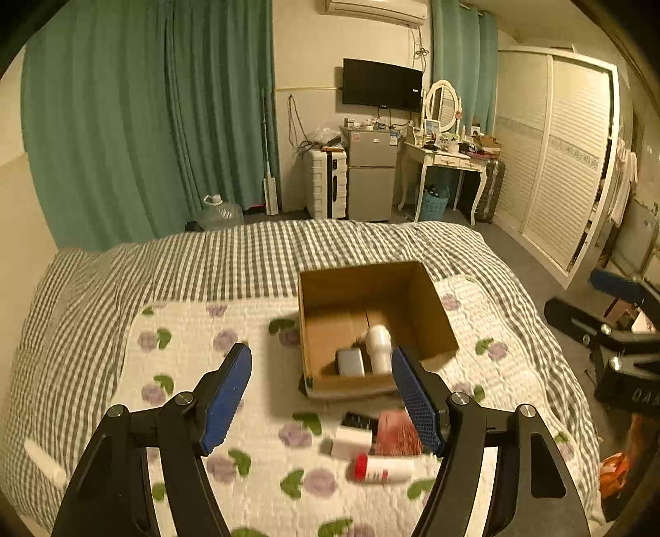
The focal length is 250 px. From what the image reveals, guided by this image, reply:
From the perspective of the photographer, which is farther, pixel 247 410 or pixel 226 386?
pixel 247 410

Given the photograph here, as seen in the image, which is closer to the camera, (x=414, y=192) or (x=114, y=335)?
(x=114, y=335)

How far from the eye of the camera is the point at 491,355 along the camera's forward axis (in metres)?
0.384

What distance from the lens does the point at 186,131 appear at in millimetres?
1729

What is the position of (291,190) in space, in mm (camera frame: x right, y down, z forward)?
(-268, -869, 2282)

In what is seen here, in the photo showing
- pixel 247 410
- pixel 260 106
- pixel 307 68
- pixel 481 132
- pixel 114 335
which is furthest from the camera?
pixel 481 132

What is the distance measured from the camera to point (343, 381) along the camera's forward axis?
0.982 ft

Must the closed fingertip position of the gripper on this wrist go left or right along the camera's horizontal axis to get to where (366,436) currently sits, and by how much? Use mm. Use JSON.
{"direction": "right", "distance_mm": 64}

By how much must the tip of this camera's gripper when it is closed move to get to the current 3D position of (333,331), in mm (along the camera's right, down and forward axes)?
(24, 53, 328)

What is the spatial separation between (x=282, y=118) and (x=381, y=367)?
2.153m

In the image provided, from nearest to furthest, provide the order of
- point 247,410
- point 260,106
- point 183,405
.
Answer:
point 183,405, point 247,410, point 260,106

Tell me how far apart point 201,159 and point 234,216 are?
0.864m

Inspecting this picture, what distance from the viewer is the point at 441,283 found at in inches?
20.72

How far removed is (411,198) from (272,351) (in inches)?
91.61

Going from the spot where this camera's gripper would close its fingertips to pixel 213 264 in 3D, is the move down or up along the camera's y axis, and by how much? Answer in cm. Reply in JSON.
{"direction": "up", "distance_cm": 7.8}

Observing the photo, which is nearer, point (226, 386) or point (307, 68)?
point (226, 386)

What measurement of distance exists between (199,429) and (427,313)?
417 mm

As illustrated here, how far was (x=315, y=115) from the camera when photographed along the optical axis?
1.838 m

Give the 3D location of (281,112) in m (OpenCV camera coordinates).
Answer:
(-0.326, -1.446, 1.801)

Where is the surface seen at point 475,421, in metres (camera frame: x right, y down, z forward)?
(0.049, 0.044, 0.060)

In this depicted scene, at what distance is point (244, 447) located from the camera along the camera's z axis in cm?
30.1

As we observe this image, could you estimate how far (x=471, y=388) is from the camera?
1.174ft

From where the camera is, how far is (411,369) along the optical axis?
0.311 ft

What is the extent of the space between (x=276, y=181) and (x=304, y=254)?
6.180 feet

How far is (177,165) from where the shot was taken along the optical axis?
73.10 inches

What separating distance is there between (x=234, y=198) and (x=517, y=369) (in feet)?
8.057

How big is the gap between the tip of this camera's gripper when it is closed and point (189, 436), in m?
0.084
